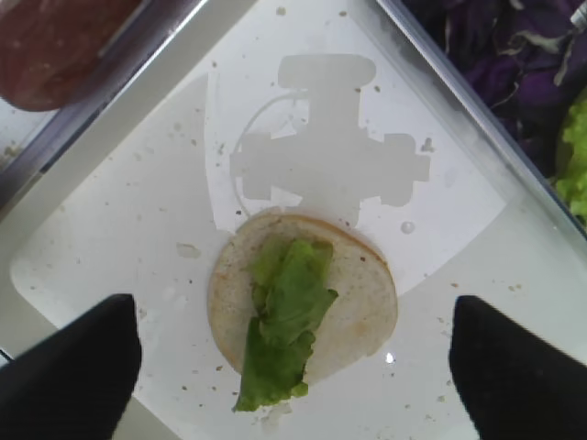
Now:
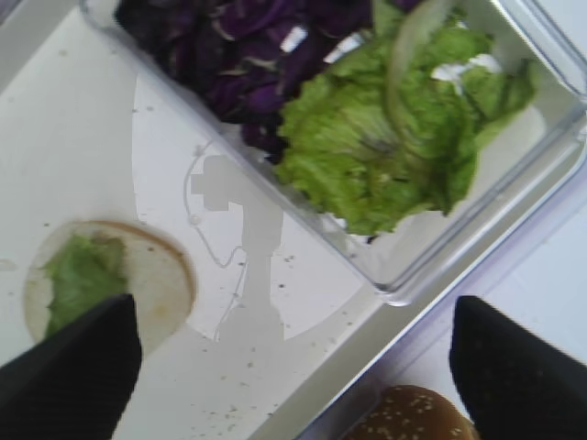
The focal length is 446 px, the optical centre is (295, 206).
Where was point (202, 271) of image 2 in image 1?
[405, 287]
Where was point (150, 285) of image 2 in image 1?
[353, 299]
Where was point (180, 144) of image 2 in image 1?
[406, 136]
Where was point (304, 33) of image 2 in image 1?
out of view
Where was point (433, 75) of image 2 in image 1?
out of view
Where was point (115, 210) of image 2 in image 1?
[318, 207]
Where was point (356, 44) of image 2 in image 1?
out of view
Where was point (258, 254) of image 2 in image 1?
[476, 274]
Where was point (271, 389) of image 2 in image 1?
[462, 427]
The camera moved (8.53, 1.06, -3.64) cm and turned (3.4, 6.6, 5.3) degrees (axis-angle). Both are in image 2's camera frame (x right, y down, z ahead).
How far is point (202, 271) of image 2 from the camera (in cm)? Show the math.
In image 1: (405, 287)
Lens distortion: small
Without the rotation = (405, 287) rotated by (-3.4, -6.6, -5.3) degrees = (361, 304)
Shift in x = 361 - 202 = 159 px
Pixels from centre = 361 - 295 = 66 px
Depth = (focal length * move right - pixels from centre * move ahead) / shift = (446 * 8.53 - 66 * (-3.64)) / 159 = (3804.38 - (-240.24)) / 159 = 4044.62 / 159 = 25.4 cm
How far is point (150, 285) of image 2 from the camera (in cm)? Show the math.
In image 1: (353, 299)
Lens distortion: small
Without the rotation = (353, 299) rotated by (-3.4, -6.6, -5.3) degrees = (311, 323)
Shift in x = 311 - 150 = 161 px
Pixels from centre = 311 - 295 = 16 px
Depth = (focal length * move right - pixels from centre * move ahead) / shift = (446 * 8.53 - 16 * (-3.64)) / 161 = (3804.38 - (-58.24)) / 161 = 3862.62 / 161 = 24.0 cm
